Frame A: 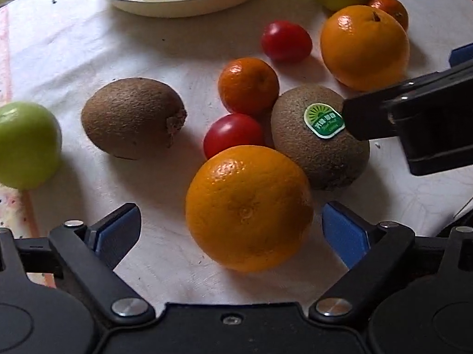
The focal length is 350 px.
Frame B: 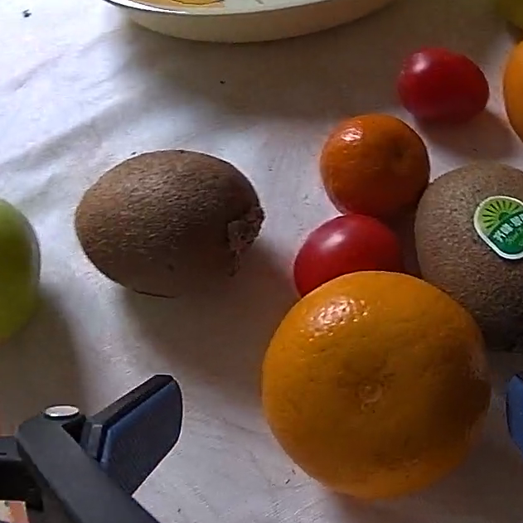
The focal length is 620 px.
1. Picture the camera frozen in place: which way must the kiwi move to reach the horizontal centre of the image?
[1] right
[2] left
[1]
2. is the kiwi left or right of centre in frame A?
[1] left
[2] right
[1]
